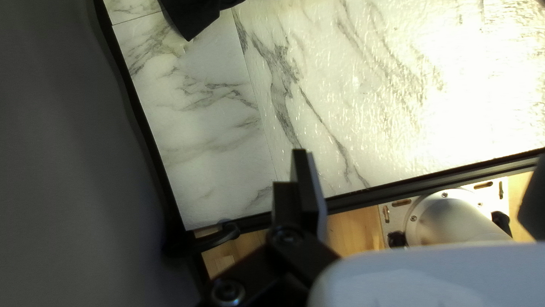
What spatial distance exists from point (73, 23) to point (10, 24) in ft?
0.339

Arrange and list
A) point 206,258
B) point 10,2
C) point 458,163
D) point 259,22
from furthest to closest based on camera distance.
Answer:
point 206,258, point 458,163, point 259,22, point 10,2

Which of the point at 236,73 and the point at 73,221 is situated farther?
the point at 236,73

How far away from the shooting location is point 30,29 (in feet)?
1.216

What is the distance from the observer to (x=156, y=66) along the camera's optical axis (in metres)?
0.513

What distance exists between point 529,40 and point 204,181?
0.470m

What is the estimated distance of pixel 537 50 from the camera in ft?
1.680

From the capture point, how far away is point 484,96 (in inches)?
20.83

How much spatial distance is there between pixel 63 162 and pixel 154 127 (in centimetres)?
17.4

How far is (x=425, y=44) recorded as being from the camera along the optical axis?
1.671ft

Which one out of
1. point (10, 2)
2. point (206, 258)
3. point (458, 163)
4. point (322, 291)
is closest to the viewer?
point (322, 291)

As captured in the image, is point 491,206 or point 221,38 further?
point 491,206

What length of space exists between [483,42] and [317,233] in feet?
1.634

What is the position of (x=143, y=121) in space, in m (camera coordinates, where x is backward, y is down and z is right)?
(-0.535, -0.044, -0.180)

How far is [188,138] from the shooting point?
0.543 m

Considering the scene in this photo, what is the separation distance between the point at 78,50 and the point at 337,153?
0.354 meters

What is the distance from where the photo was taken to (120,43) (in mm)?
504

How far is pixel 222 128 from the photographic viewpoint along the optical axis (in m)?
0.539

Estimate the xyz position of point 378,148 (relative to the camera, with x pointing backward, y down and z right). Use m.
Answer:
(-0.550, -0.006, 0.149)

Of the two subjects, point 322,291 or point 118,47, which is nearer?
point 322,291

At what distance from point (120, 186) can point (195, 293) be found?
0.250 meters

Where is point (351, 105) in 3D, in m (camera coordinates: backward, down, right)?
(-0.532, -0.065, 0.107)

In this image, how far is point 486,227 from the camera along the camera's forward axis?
1.509 feet
